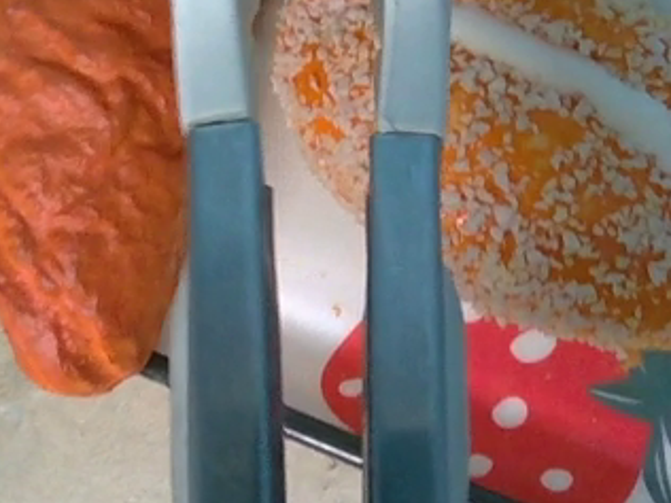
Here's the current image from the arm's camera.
The surface at x=506, y=170 vs the surface at x=143, y=136, which is nearer the lens?
Answer: That would be the surface at x=506, y=170.
At what distance from the camera does the surface at x=529, y=434 appear (centimetres)? No need to be exact.
Answer: The depth is 18 cm.
Camera-wise, the surface at x=241, y=321 or the surface at x=94, y=463, which is closer?
Answer: the surface at x=241, y=321
the depth at the surface at x=30, y=105 (centimetres)? No need to be exact.
Answer: It's about 16 cm away.
Next, the distance between the surface at x=506, y=170 and the surface at x=30, y=105. Measure in centimetres. No need to be exact.
Answer: approx 9 cm
Would you say the surface at x=429, y=431 lies more than 4.7 cm from where the camera is? Yes or no?
Answer: Yes
In the actual world, the surface at x=143, y=136 is how far from the surface at x=529, y=434 (centimetres)? No need to be exact.
Answer: It comes to 10 cm.
